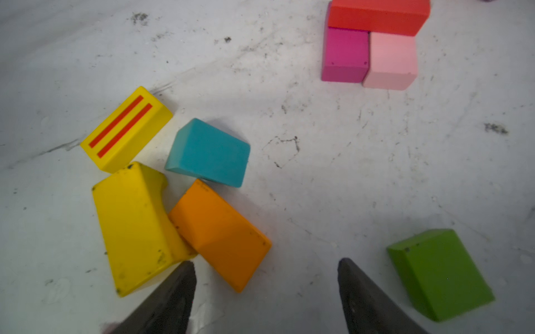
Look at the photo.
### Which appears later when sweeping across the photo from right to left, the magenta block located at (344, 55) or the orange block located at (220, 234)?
the orange block

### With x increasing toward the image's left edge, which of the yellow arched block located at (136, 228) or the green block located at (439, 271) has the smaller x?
the green block

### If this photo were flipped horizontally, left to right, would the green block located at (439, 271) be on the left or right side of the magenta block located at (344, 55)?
left

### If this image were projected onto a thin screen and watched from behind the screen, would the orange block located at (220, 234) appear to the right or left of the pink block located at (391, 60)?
right

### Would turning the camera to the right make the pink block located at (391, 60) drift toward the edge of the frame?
no

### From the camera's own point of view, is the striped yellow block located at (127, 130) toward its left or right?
left

